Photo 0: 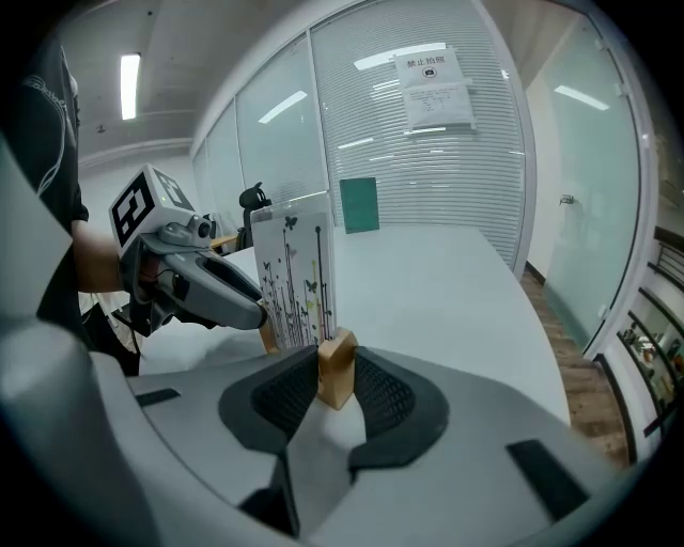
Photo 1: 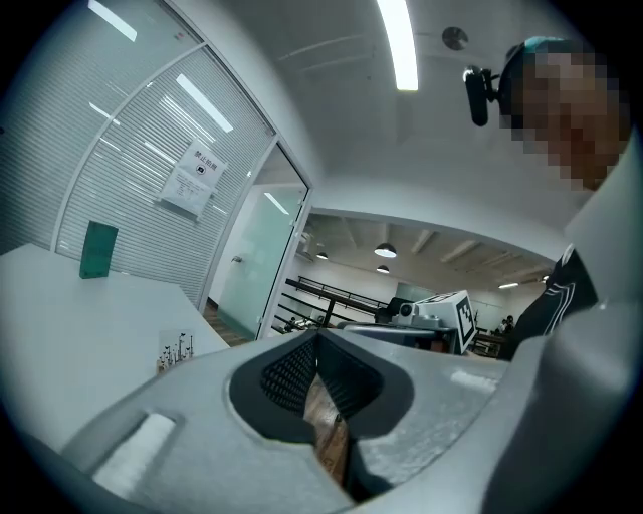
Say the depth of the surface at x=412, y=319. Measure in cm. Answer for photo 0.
About 19.7 cm.

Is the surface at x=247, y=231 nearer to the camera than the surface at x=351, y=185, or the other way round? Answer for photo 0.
The surface at x=351, y=185.

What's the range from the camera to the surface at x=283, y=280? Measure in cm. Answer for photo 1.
About 204.2 cm.

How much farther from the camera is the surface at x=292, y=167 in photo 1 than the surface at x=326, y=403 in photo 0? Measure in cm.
170.2 cm.

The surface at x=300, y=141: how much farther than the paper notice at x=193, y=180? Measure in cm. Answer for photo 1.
About 89.0 cm.

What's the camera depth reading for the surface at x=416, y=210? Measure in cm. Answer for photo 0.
About 79.3 cm.

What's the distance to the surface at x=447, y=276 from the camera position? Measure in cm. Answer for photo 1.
About 542.4 cm.

